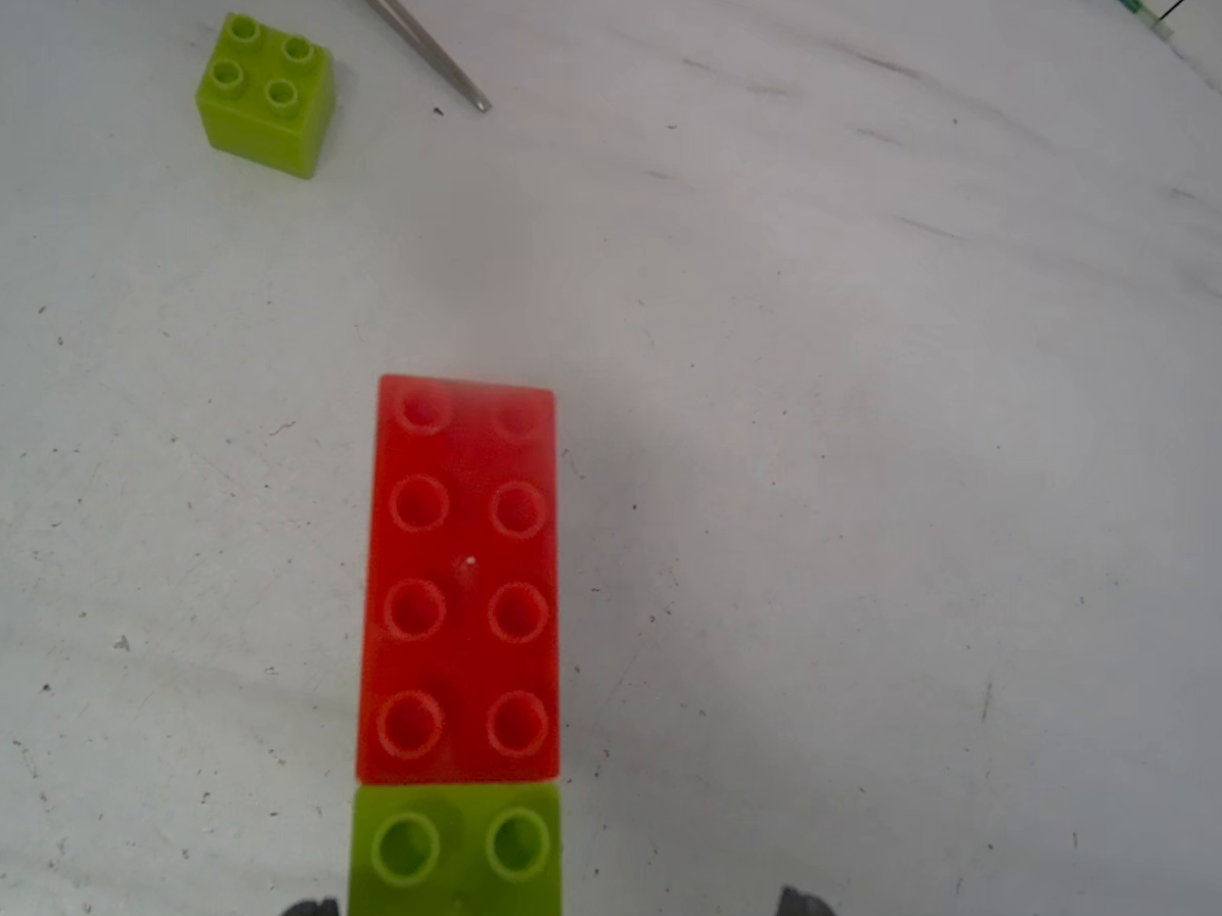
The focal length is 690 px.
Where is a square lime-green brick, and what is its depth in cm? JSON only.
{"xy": [455, 849], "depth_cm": 9.7}
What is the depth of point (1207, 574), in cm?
27.2
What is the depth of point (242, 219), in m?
0.216
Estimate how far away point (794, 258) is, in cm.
26.0
